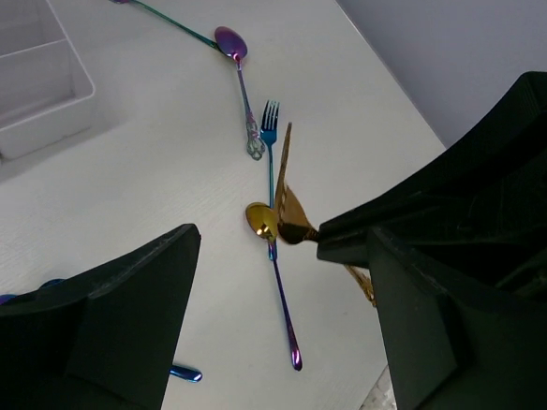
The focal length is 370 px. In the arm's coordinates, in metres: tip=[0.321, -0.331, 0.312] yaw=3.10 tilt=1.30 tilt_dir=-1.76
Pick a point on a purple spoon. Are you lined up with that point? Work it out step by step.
Purple spoon: at (229, 42)
Where the gripper would land if it went straight down: (159, 295)
Gap right in the image: about 0.038 m
Gap up in the image: about 0.330 m
Image right, in the arm's axes = (cos(yaw), sin(yaw)) = (cos(3.10), sin(3.10)) = (-0.999, 0.042)
Image up, in the arm's axes = (-sin(yaw), cos(yaw)) = (-0.042, -0.999)
Move = gap right * image right + gap up * image up = 0.038 * (-0.999, 0.042) + 0.330 * (-0.042, -0.999) = (-0.052, -0.328) m
Goal = tip + move = (0.321, -0.331) + (-0.052, -0.328) = (0.269, -0.659) m
Distance to move = sqrt((-0.052)^2 + (-0.328)^2) = 0.332 m
Lined up (within 0.02 m)? 0.332 >= 0.02, so no
